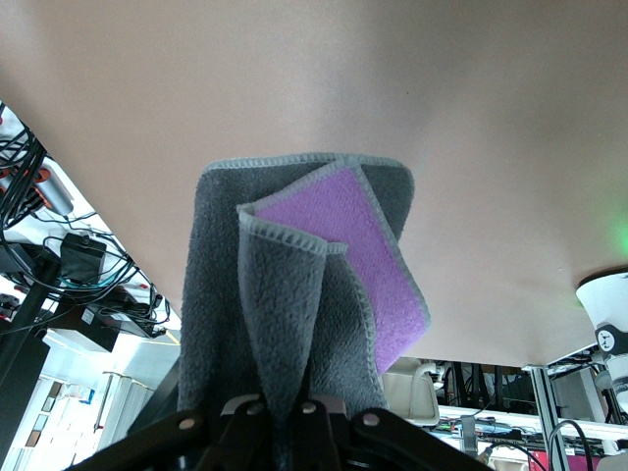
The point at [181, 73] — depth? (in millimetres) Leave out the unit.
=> 420
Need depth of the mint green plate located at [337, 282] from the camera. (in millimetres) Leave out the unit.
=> Mint green plate not found.
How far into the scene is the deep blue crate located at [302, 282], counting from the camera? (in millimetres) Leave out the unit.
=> Deep blue crate not visible.
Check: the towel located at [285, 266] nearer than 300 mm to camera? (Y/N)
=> Y.
